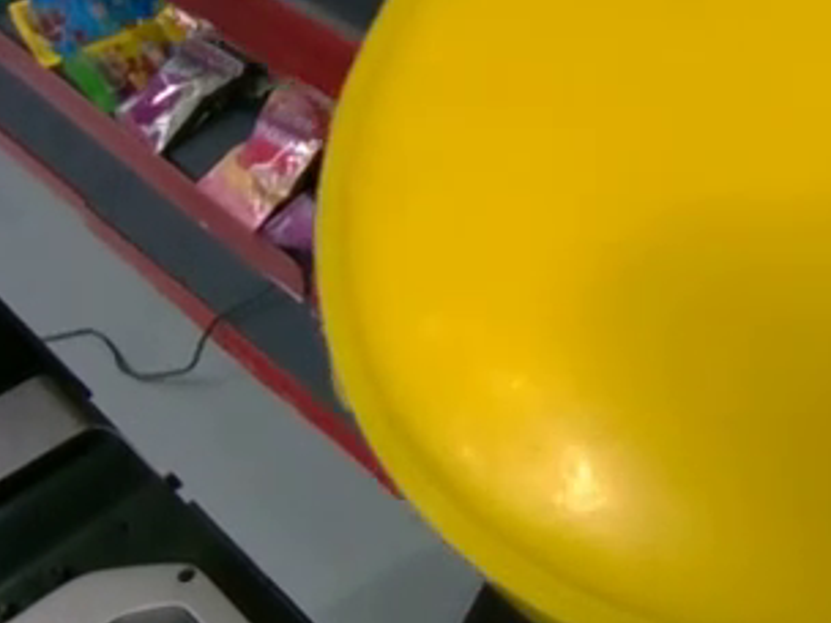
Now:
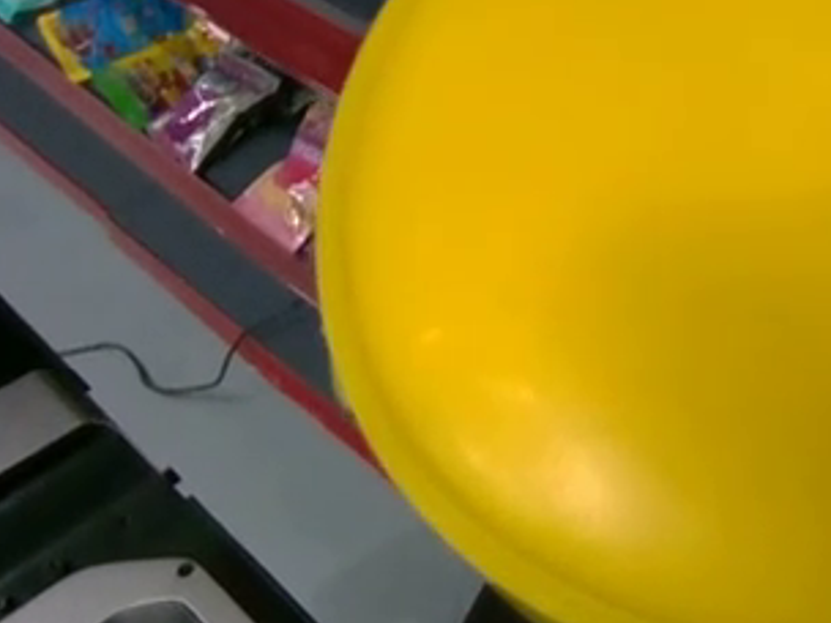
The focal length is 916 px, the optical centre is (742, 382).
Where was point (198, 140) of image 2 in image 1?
[163, 123]
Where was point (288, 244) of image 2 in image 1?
[249, 223]
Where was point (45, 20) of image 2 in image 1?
[16, 7]
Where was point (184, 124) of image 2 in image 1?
[150, 107]
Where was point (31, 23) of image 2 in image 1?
[3, 10]
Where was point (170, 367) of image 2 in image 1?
[145, 352]
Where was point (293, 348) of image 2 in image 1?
[266, 333]
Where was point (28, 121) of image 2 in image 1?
[9, 113]
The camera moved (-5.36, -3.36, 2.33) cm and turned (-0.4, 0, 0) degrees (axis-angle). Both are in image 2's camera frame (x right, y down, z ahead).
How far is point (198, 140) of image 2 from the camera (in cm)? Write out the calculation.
Same point in image 1: (163, 123)
Lens distortion: small
With the camera's turn undone = (163, 123) rotated by (0.4, 0, 0) degrees = (162, 116)
Disparity in x = 162 - 198 = -36 px
Pixels from centre = 162 - 742 = -580 px
Depth = (focal length * move right - pixels from centre * move ahead) / disparity = (916 * (-5.36) - (-580) * 2.33) / (-36) = (-4909.76 - (-1351.4)) / (-36) = -3558.36 / (-36) = 98.8 cm
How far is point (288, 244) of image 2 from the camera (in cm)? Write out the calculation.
Same point in image 1: (249, 223)
Lens distortion: small
With the camera's turn undone = (249, 223) rotated by (0.4, 0, 0) degrees = (248, 216)
Disparity in x = 248 - 288 = -40 px
Pixels from centre = 248 - 742 = -494 px
Depth = (focal length * move right - pixels from centre * move ahead) / disparity = (916 * (-5.36) - (-494) * 2.33) / (-40) = (-4909.76 - (-1151.02)) / (-40) = -3758.74 / (-40) = 94.0 cm
